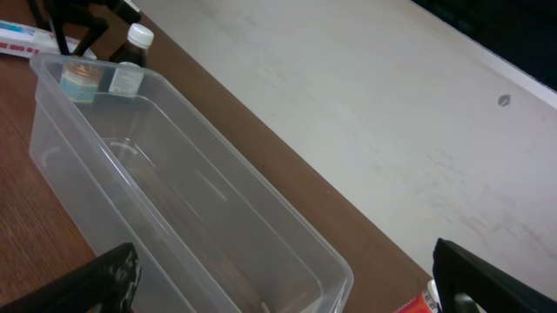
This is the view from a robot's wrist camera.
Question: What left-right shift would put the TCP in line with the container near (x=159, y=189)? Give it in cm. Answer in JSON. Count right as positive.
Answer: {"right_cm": -13.9}

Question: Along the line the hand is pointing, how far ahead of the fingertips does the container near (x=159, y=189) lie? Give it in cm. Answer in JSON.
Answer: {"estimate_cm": 21.3}

